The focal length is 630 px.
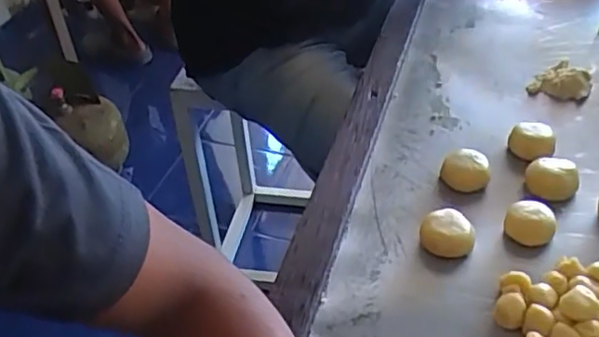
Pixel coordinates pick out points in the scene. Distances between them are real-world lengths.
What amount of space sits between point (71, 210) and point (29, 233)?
0.022 m

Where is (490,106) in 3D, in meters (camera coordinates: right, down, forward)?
(0.189, -0.061, 0.624)

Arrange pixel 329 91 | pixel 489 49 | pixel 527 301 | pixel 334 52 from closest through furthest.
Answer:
pixel 527 301 → pixel 489 49 → pixel 329 91 → pixel 334 52

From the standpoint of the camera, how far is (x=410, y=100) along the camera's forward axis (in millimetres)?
637

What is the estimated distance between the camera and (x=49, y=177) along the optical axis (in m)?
0.298

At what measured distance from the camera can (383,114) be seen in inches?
24.37

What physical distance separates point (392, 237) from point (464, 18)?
1.193 ft

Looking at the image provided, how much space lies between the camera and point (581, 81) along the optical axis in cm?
62.8

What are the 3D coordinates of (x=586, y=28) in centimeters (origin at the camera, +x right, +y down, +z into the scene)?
(32.4, -15.8, 71.3)

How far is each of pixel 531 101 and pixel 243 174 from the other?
96.7cm

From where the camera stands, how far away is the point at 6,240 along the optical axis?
0.284 meters

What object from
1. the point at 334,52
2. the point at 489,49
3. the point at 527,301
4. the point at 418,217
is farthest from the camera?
the point at 334,52

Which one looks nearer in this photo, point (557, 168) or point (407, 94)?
point (557, 168)

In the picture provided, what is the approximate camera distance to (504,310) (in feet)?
1.421

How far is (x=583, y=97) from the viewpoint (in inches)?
24.58

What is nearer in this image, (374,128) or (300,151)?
(374,128)

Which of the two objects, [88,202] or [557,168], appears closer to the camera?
[88,202]

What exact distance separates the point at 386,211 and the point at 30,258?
30.5cm

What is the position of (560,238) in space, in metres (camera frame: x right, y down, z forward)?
(0.202, 0.054, 0.490)

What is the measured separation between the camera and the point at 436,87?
0.651 m

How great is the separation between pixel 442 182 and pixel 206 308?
0.881 feet

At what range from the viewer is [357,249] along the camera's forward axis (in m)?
0.495

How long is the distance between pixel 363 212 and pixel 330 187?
3.6 cm
